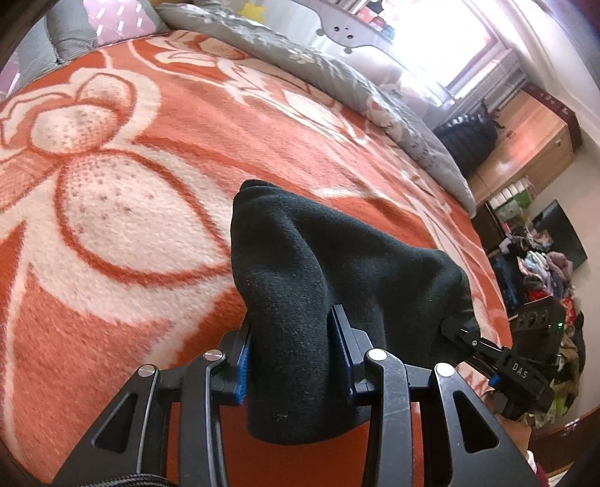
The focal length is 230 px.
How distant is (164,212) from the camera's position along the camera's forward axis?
0.213 m

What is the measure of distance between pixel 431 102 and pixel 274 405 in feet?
6.174

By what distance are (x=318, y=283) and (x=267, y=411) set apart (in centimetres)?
6.7

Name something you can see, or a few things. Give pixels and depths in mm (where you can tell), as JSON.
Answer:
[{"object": "grey patterned quilt", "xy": [338, 75], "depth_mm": 685}, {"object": "wooden cabinet", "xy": [525, 150]}]

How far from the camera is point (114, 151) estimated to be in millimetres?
206

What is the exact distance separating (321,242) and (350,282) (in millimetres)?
31

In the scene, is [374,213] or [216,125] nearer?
[216,125]

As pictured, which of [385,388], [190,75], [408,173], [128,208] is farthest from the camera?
[408,173]

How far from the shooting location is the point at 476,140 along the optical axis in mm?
1529

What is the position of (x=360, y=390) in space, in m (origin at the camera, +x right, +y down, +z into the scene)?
(0.023, 0.048, 0.067)

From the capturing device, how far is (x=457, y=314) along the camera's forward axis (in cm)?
18.2

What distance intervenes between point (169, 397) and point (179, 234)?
17.9 cm

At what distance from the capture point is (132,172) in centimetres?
21.1

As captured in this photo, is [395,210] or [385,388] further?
[395,210]

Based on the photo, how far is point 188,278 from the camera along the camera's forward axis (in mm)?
195

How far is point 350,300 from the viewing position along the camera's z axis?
13.5 centimetres

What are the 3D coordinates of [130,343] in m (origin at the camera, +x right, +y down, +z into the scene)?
(-0.128, 0.072, 0.137)

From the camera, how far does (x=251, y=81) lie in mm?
501
